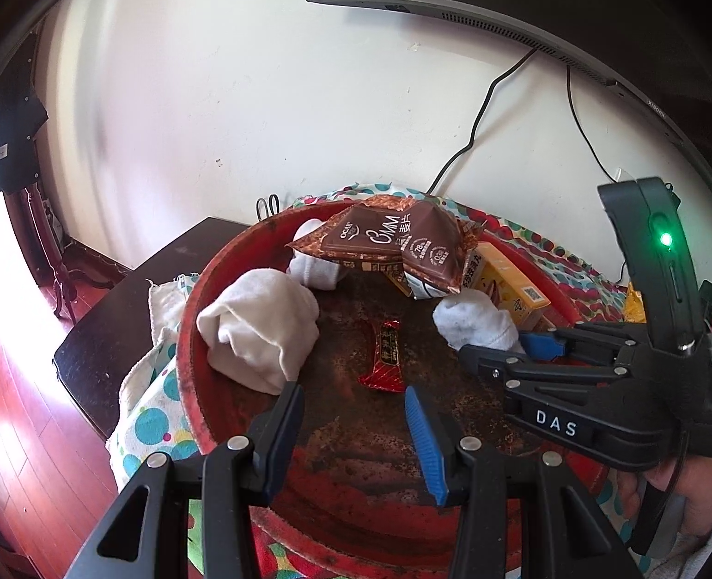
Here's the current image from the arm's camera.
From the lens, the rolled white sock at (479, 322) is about 165 mm away.
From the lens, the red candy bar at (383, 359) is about 161 mm away.
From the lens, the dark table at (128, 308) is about 359 mm away.
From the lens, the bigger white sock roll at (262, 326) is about 133 mm away.
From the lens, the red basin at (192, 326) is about 136 mm away.
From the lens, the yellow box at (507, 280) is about 200 mm away.
